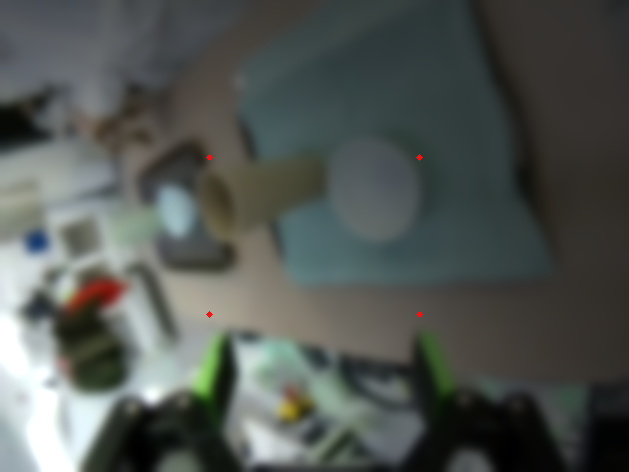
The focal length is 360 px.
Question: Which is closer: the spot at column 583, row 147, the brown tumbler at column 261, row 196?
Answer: The spot at column 583, row 147.

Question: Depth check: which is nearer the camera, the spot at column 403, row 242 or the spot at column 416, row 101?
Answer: The spot at column 416, row 101.

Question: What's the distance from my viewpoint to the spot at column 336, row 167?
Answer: Around 0.408 m.

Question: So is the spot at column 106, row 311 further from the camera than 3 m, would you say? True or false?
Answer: True.

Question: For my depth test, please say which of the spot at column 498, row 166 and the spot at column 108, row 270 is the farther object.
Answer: The spot at column 108, row 270.

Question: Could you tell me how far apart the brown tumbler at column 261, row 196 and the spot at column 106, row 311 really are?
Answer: Around 4.132 m.

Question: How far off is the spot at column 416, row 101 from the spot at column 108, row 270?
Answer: Around 4.221 m.

